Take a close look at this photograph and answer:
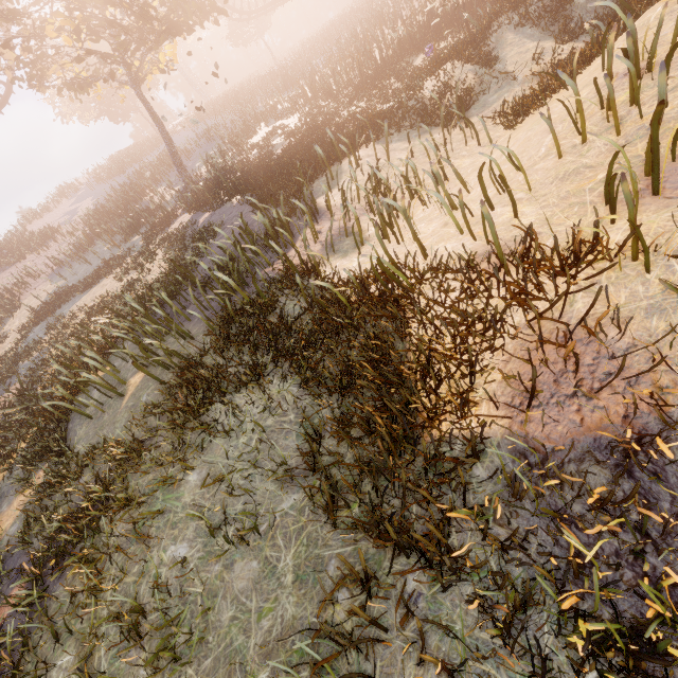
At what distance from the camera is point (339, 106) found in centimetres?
1734

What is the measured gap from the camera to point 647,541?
2213 millimetres

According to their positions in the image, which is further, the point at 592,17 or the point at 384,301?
the point at 592,17

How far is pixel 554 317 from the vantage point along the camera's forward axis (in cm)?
318

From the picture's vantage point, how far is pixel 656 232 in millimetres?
3203

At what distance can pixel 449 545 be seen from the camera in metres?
2.73

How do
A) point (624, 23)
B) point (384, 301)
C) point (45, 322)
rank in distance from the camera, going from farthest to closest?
point (45, 322), point (624, 23), point (384, 301)

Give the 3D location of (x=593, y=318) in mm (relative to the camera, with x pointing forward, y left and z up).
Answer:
(2934, -2205, 179)

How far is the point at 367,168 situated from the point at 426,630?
36.5 ft

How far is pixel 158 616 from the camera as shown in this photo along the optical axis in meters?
3.69

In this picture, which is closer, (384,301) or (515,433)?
(515,433)

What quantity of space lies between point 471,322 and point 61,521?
259 inches

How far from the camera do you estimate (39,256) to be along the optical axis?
2841cm

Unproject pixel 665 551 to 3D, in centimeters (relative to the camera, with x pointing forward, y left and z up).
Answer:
(205, -198, -129)

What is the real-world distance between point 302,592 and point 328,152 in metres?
12.6

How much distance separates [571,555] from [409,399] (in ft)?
5.74

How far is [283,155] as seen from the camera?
15102 millimetres

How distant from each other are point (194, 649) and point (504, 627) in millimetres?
3045

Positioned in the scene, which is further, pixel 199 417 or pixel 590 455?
pixel 199 417

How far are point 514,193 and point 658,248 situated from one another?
276 centimetres

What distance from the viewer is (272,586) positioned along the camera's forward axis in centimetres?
345

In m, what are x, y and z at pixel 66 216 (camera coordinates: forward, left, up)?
(35.53, 28.59, 12.82)

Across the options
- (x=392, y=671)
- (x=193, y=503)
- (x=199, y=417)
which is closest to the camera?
(x=392, y=671)
